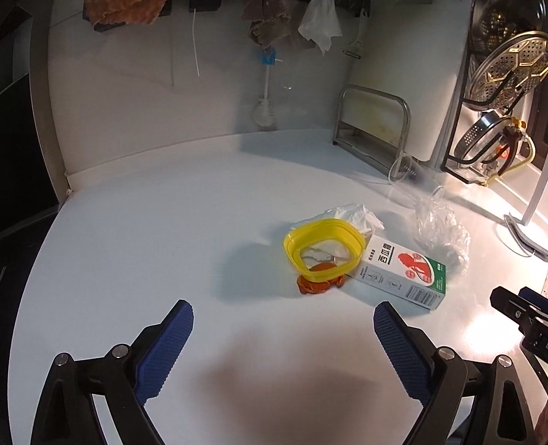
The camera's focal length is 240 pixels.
Estimate the camera's range to the surface at (105, 295).
approx. 19.8 cm
What's the additional depth of the surface at (193, 49) compared with the surface at (451, 258)?
approx. 13.6 cm
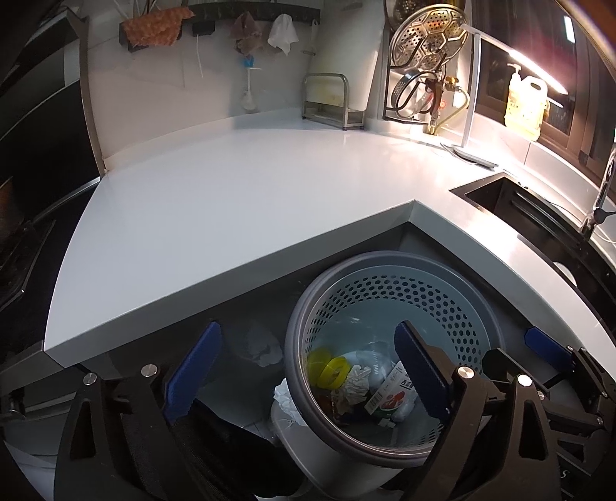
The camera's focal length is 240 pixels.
Estimate the camera's range to the surface at (455, 244).
approx. 26.3 cm
What's the additional depth of the surface at (272, 72) compared with the surface at (303, 250)?
approx. 32.9 cm
